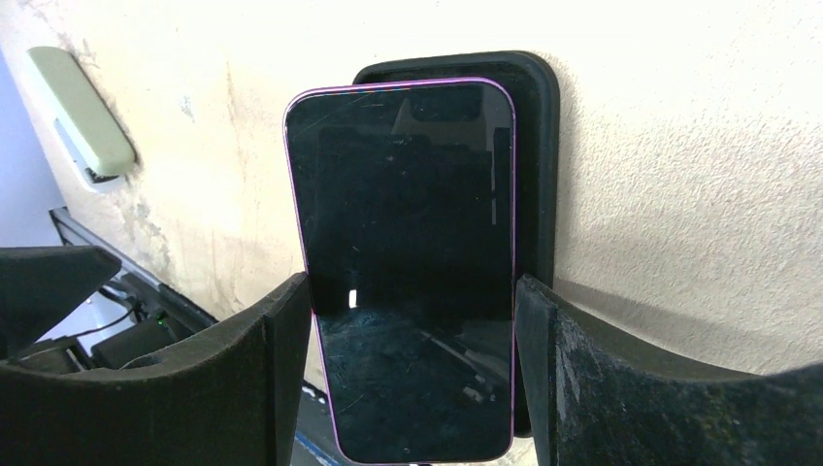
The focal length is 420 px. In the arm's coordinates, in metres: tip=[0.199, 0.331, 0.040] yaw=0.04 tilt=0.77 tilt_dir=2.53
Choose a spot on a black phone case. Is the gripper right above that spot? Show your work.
Black phone case: pixel (518, 70)
Spot straight below the gripper: (414, 282)
Offset right in the image ≈ 0.022 m
Offset up in the image ≈ 0.070 m
Image right, in the arm's axes = (cos(yaw), sin(yaw)) = (cos(0.04), sin(0.04)) = (0.999, 0.040)
Image up, in the arm's axes = (-sin(yaw), cos(yaw)) = (-0.040, 0.999)
Move = offset right × image right + offset up × image up = 0.022 × (0.999, 0.040) + 0.070 × (-0.040, 0.999) = (0.019, 0.071) m
Target = tip + move = (0.199, 0.331) + (0.019, 0.071) = (0.218, 0.402) m
Length of the move = √(0.019² + 0.071²) = 0.073 m
Lined up (within 0.02 m)? 0.073 ≥ 0.02, so no
